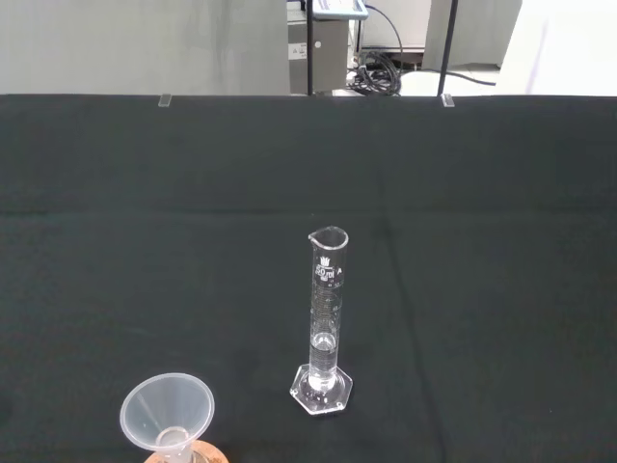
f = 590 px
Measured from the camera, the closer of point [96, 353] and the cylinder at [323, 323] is the cylinder at [323, 323].
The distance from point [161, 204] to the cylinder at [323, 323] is 14.7 inches.
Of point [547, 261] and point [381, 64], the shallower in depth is point [547, 261].
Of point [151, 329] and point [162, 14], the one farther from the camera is point [162, 14].
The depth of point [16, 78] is 47.7 inches.
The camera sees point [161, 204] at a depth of 31.5 inches.
